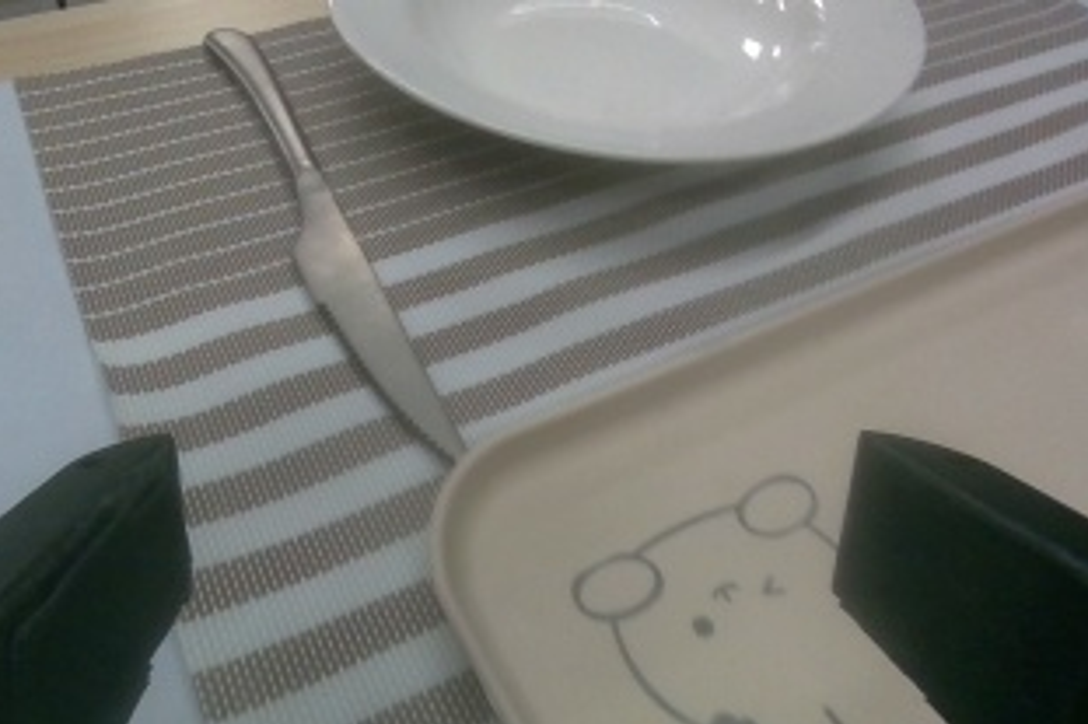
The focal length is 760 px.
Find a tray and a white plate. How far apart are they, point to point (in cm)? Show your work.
Tray: at (711, 715), depth: about 15.5 cm
White plate: at (634, 78), depth: about 28.8 cm
Gap in the image plane: about 19.1 cm
Depth gap = 28.8 - 15.5 = 13.3 cm
Distance = sqrt(gap in the image plane^2 + depth gap^2) = sqrt(19.1^2 + 13.3^2) = 23.3 cm
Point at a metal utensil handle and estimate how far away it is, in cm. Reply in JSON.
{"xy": [229, 43], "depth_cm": 30.1}
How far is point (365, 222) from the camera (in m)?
0.244
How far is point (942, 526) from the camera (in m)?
0.077
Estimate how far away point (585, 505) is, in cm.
18.2
